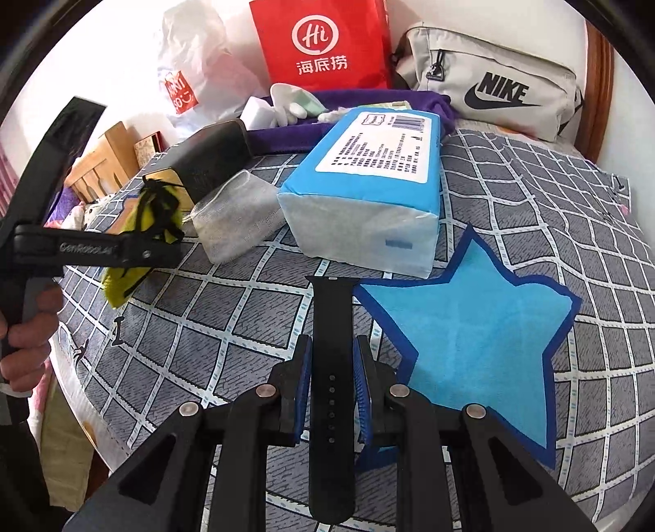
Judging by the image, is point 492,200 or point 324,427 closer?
point 324,427

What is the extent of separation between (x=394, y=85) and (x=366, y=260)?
40.7cm

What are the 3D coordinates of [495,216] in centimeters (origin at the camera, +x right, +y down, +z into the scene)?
(13.3, -5.1, 17.2)

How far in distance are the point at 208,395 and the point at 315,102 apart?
0.41 m

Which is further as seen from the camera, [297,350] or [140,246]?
[140,246]

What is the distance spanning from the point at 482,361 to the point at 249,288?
0.15 m

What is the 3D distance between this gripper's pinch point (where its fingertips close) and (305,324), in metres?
0.02

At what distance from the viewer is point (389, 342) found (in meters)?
0.13

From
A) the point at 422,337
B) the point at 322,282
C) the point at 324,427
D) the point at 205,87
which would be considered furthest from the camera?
the point at 205,87

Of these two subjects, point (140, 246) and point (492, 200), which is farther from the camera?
point (492, 200)

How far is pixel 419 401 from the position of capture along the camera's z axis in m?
0.07

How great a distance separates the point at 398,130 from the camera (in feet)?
0.53

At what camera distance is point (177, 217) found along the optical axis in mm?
186

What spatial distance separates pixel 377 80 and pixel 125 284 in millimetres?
466

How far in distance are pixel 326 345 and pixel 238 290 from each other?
77mm

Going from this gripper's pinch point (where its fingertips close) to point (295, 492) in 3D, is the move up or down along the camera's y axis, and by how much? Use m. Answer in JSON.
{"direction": "down", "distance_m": 0.064}

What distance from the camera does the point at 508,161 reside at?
8.61 inches

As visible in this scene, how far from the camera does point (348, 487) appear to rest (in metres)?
0.08

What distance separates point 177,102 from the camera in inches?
13.84

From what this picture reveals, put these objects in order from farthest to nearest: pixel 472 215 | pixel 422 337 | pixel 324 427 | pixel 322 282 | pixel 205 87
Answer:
pixel 205 87 → pixel 472 215 → pixel 322 282 → pixel 422 337 → pixel 324 427

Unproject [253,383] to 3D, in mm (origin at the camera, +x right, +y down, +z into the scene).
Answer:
(-44, 58, 126)

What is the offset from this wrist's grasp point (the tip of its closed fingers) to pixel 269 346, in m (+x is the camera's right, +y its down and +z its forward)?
(-0.037, 0.002, 0.007)

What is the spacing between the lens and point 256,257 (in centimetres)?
18.0

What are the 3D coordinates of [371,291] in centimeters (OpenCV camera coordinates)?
(2.2, 0.7, 14.7)

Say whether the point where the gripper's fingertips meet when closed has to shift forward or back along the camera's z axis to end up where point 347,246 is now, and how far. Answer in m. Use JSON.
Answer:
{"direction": "forward", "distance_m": 0.021}

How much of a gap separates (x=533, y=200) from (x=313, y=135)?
237 mm

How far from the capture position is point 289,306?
148mm
